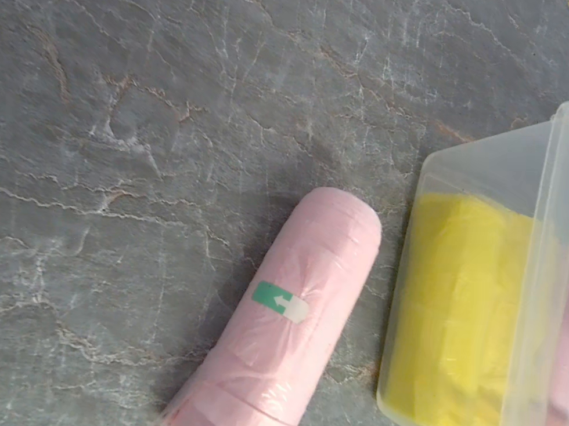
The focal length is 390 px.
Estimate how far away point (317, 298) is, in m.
0.178
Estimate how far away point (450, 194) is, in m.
0.246
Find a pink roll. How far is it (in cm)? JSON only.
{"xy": [234, 412], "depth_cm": 16.3}
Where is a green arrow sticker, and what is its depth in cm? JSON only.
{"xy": [273, 297], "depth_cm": 18.1}
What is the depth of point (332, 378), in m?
0.247
